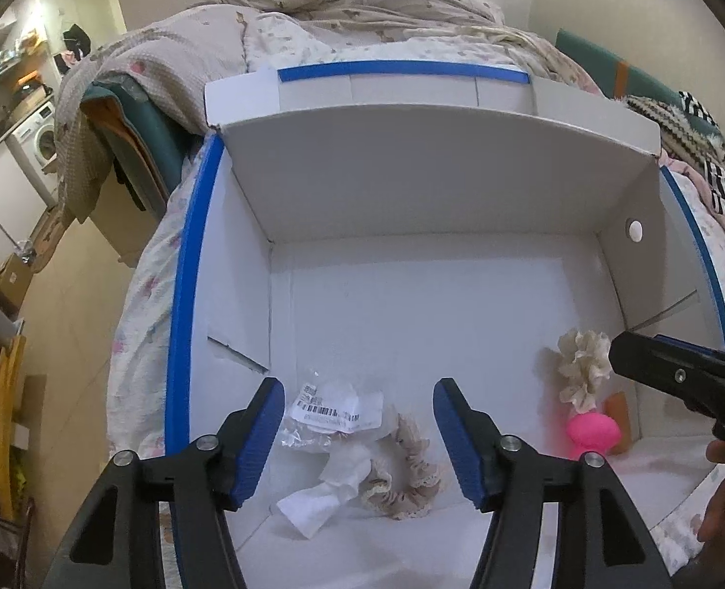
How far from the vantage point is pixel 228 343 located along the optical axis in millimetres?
143

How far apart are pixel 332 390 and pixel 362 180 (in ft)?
0.447

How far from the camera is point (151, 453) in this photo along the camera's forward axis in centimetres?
18.0

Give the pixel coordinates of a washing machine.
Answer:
(40, 139)

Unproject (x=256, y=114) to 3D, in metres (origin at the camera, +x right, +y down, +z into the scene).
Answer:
(-0.091, -0.157, 0.221)

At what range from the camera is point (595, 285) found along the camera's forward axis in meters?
0.226

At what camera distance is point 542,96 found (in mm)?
292

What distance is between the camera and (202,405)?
0.347ft

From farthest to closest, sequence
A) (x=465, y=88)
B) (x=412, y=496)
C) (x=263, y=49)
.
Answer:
(x=263, y=49)
(x=465, y=88)
(x=412, y=496)

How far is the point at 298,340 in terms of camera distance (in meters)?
0.216

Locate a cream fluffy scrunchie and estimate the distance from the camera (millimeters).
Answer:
[583,369], 173 millimeters

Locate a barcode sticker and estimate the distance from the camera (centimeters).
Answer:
[330, 416], 16.8 centimeters

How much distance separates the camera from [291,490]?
0.171 m

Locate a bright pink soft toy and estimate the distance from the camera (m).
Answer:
(593,434), 0.147 m

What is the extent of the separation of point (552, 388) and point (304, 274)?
0.703 ft

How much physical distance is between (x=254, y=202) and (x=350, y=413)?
0.151 m

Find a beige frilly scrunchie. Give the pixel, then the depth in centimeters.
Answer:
(404, 481), 16.6 centimeters

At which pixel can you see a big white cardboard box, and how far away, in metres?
(412, 188), 0.197 metres

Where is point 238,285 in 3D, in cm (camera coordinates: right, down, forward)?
(-7.1, -0.6, 16.5)

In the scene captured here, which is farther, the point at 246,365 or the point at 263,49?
the point at 263,49

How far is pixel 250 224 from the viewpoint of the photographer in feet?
0.636

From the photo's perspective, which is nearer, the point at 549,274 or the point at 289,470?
the point at 289,470

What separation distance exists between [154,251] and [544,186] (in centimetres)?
37.8
